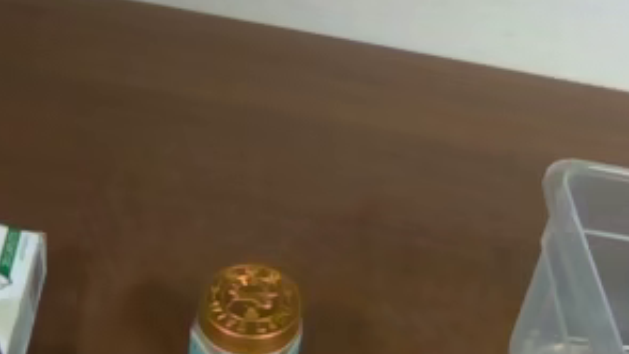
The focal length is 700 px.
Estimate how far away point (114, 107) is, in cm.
45.9
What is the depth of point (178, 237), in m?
0.361
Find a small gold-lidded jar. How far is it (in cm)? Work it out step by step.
Position in the image: (248, 325)
Opposite edges: (190, 336), (298, 344)
Span in the image = sqrt((298 - 190)**2 + (344 - 336)**2) = 108 px
Real span ~ 4.1 cm
Depth = focal length * real span / span in the image = 700 * 4.1 / 108 = 26.6 cm
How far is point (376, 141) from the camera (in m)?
0.482
